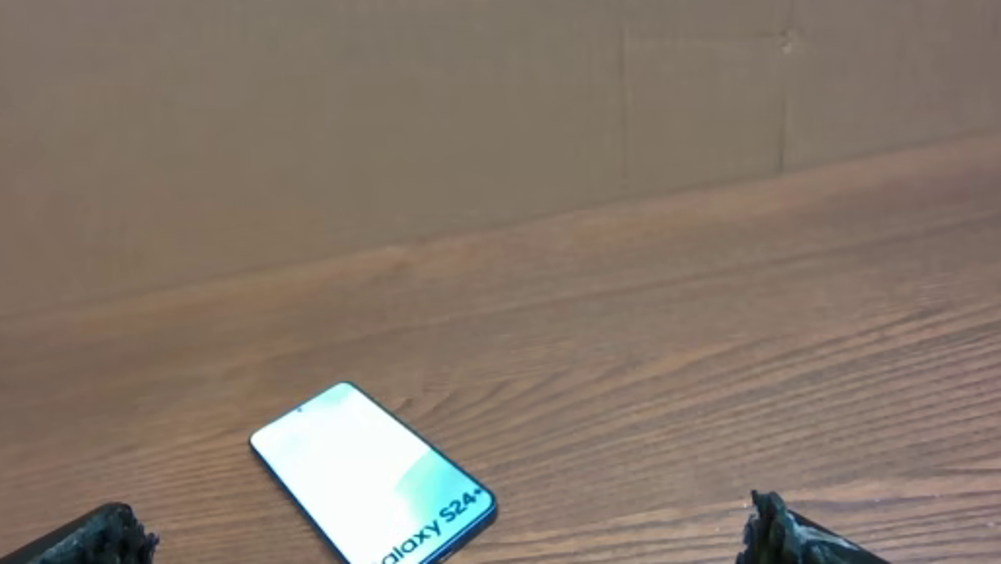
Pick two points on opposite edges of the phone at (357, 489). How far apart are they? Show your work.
True size ≈ 7.3 cm
Opposite edges: (314, 524), (423, 439)
Size in the image = √((423 − 314)² + (524 − 439)²) = 138 px
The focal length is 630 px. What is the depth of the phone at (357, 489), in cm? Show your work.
Depth = focal length × true size / size in the image = 630 × 7.3 / 138 = 33.3 cm
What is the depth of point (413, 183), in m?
0.603
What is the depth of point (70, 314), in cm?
64.5
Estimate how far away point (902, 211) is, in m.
0.492
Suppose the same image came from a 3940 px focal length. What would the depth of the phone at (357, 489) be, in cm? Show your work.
Depth = focal length × true size / size in the image = 3940 × 7.3 / 138 = 208.4 cm
